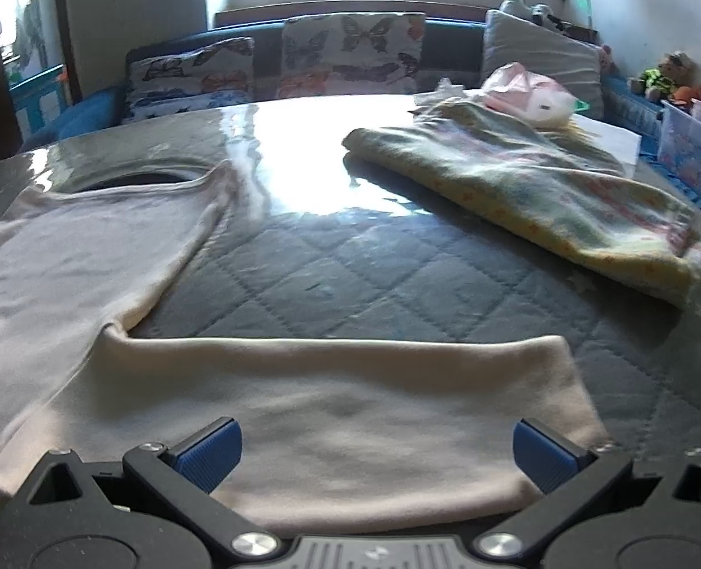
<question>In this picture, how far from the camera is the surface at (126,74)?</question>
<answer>1.696 metres</answer>
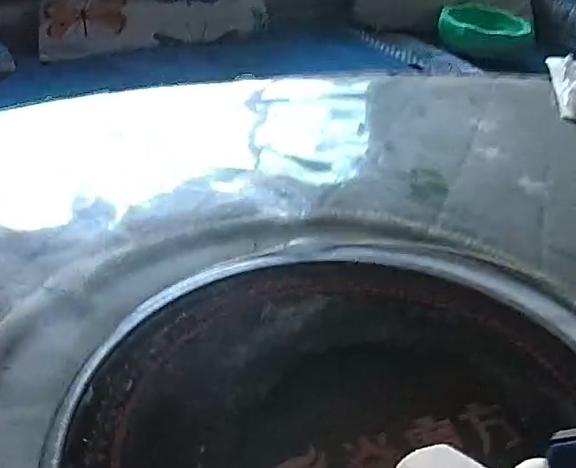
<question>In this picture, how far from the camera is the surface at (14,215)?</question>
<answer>0.322 metres</answer>
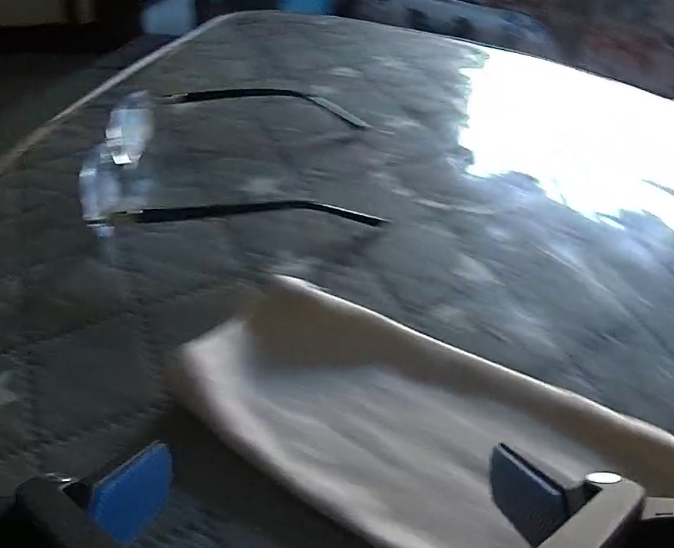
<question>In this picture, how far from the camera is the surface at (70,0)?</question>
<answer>2.199 metres</answer>
